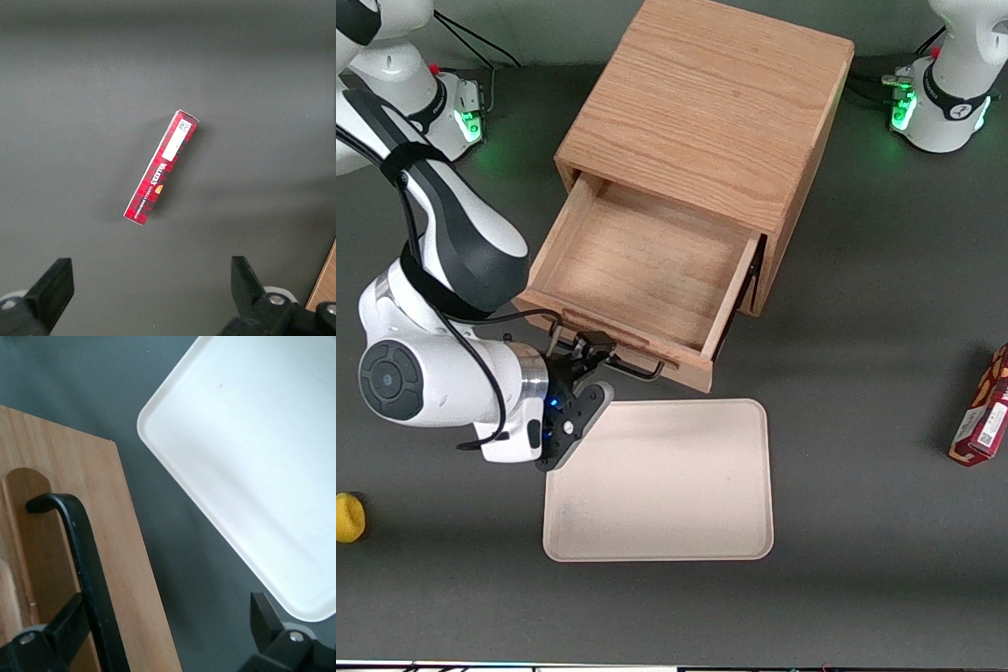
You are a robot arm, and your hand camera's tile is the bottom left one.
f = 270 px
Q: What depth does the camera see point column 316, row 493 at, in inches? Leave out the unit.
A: 12.7
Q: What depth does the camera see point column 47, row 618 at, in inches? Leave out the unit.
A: 6.0
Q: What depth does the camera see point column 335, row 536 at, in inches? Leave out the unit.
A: 12.4
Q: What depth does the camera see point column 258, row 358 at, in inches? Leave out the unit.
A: 13.6
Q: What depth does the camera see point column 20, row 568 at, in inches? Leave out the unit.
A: 6.1
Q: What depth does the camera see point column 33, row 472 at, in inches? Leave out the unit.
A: 7.2
